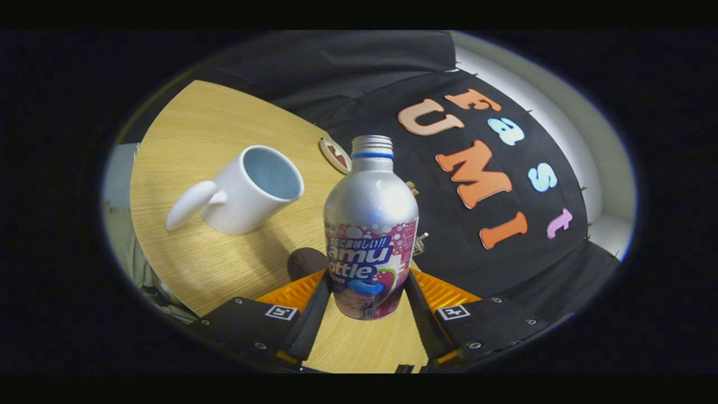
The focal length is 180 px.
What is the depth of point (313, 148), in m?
0.562
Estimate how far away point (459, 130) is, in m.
0.763
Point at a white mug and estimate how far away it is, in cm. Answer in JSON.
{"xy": [247, 190], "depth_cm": 13.2}
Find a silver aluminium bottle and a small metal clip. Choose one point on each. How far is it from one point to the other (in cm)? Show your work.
Silver aluminium bottle: at (370, 213), depth: about 10.1 cm
Small metal clip: at (419, 242), depth: about 65.2 cm
Offset in the image plane: about 24.6 cm
Depth offset = 65.2 - 10.1 = 55.1 cm
Total distance = sqrt(offset in the image plane^2 + depth offset^2) = sqrt(24.6^2 + 55.1^2) = 60.3 cm
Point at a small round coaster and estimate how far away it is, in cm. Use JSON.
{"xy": [335, 154], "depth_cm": 64.5}
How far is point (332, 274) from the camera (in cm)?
12.7
